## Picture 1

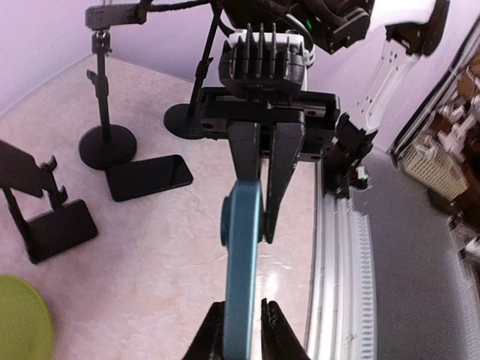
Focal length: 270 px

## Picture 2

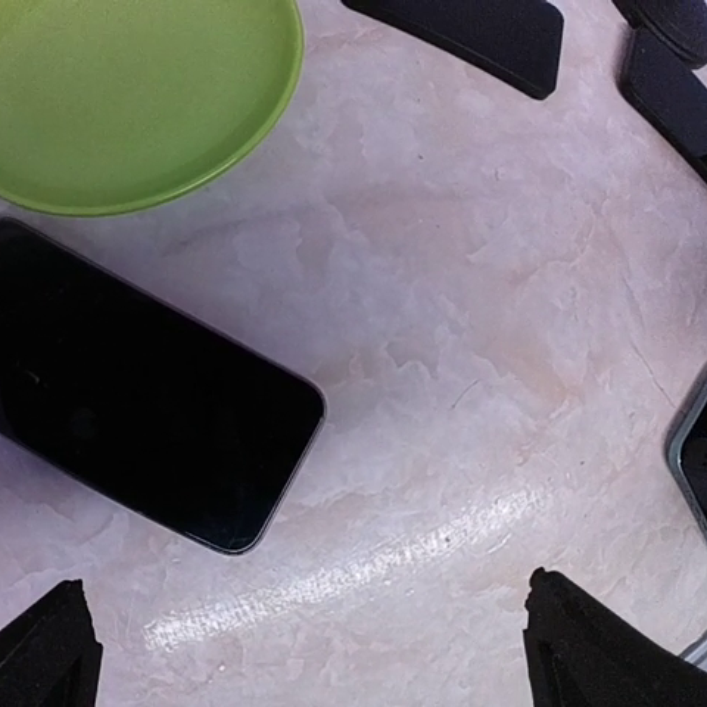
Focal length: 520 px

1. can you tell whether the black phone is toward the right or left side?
right
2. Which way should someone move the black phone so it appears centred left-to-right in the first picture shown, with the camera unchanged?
right
